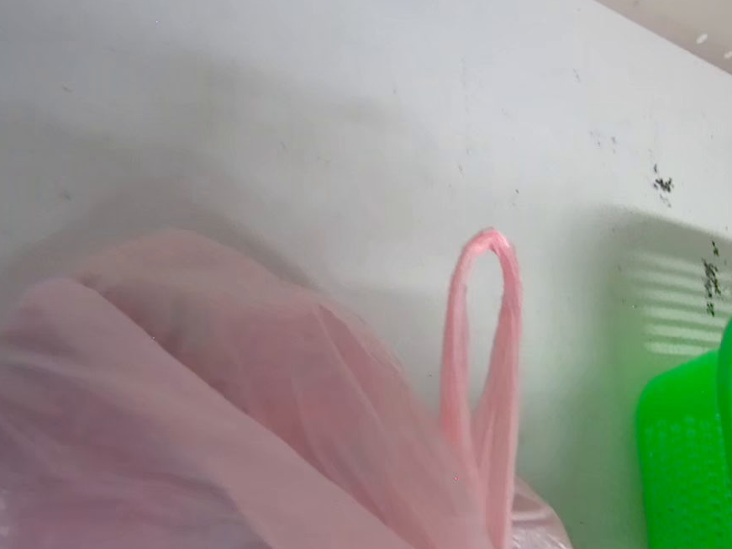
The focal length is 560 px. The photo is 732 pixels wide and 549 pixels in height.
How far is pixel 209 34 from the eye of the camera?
1.013 feet

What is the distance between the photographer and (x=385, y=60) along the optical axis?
355 mm

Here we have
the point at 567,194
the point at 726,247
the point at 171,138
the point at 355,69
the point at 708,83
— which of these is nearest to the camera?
the point at 171,138

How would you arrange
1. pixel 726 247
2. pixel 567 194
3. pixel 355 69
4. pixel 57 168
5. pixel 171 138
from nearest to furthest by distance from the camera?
pixel 57 168 → pixel 171 138 → pixel 355 69 → pixel 567 194 → pixel 726 247

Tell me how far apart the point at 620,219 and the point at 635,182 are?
0.041m

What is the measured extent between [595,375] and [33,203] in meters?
0.319

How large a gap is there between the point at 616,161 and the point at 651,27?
16.2 centimetres

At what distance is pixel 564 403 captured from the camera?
0.346 m

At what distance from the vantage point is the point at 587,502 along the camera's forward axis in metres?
0.333

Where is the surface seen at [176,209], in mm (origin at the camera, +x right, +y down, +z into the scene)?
(-82, -25, 278)

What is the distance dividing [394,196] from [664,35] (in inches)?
14.26

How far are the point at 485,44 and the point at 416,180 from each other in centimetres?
12.2

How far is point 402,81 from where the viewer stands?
1.168 ft

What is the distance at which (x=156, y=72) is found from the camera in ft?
0.958

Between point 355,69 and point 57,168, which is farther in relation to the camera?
point 355,69

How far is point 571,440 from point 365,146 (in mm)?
211

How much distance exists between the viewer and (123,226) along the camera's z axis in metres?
0.267

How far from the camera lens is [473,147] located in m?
0.369

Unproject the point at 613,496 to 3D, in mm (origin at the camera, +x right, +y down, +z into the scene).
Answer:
(165, 138, 344)

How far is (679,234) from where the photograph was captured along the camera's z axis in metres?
0.449

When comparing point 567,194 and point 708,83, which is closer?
point 567,194

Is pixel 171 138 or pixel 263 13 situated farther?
pixel 263 13

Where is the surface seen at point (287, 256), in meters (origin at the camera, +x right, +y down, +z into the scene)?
(-0.036, -0.007, 0.295)
